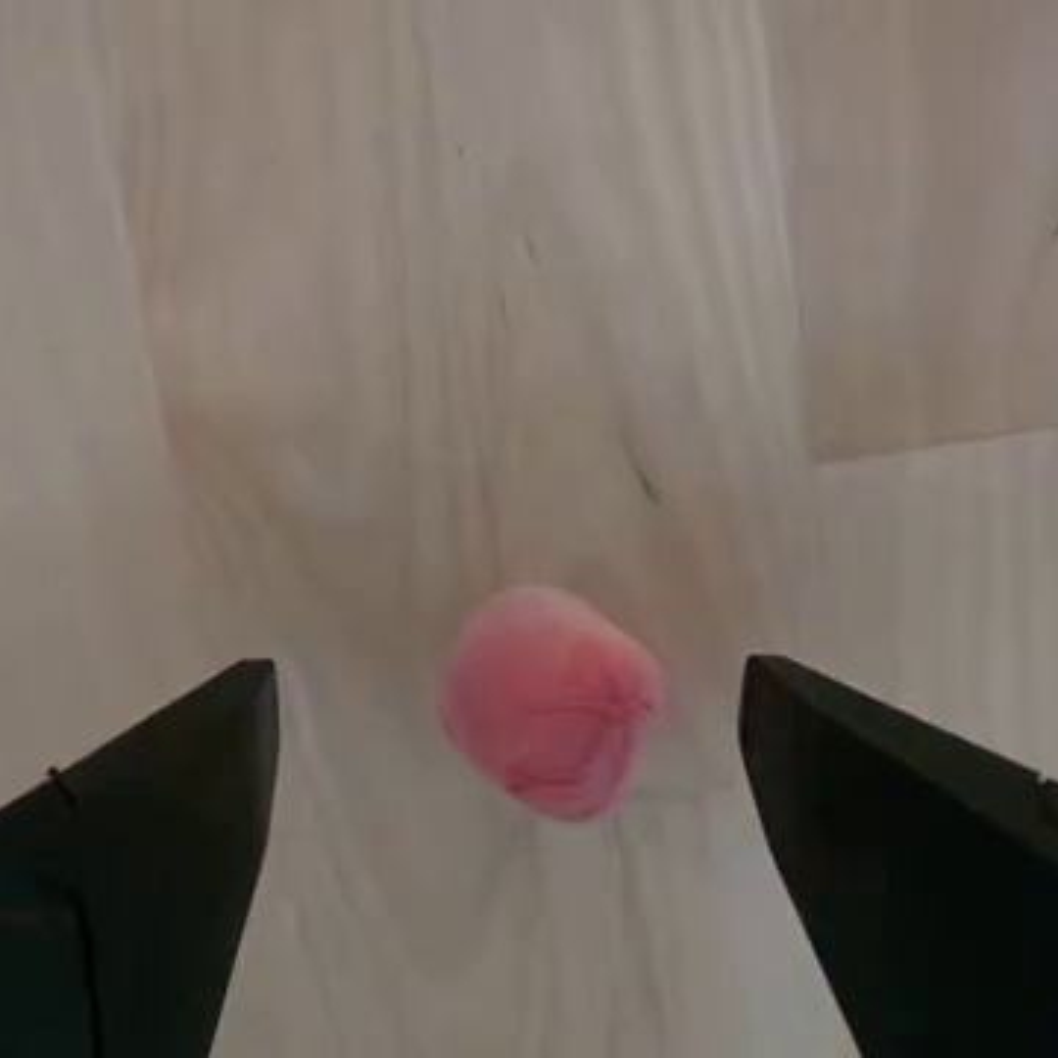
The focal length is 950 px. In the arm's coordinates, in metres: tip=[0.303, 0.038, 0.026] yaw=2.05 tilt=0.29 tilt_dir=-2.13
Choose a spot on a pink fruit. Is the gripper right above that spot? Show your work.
Pink fruit: at (551, 700)
Going straight down, the gripper lands at: (512, 667)
Error right in the image ≈ 0.005 m
Error up in the image ≈ -0.004 m
Image right, in the arm's axes = (cos(yaw), sin(yaw)) = (cos(2.05), sin(2.05)) = (-0.461, 0.887)
Image up, in the arm's axes = (-sin(yaw), cos(yaw)) = (-0.887, -0.461)
Move = error right × image right + error up × image up = 0.005 × (-0.461, 0.887) + (-0.004) × (-0.887, -0.461) = (0.001, 0.006) m
New position = tip + move = (0.303, 0.038) + (0.001, 0.006) = (0.304, 0.044) m
Length of the move = √(0.001² + 0.006²) = 0.006 m
Lined up (within 0.02 m)? 0.006 < 0.02, so yes
